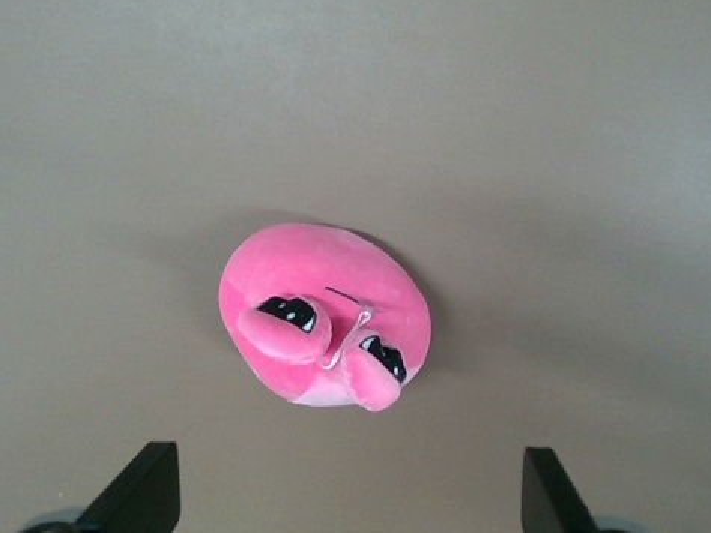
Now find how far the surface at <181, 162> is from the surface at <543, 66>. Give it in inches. Approximately 13.5 in
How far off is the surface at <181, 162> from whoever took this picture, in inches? Approximately 21.9 in
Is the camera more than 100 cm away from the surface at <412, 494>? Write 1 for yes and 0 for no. 0
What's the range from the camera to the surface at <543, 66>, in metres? Approximately 0.502 m
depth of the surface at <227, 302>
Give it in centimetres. Approximately 49.7 cm
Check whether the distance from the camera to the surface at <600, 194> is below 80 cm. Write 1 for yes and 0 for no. 1
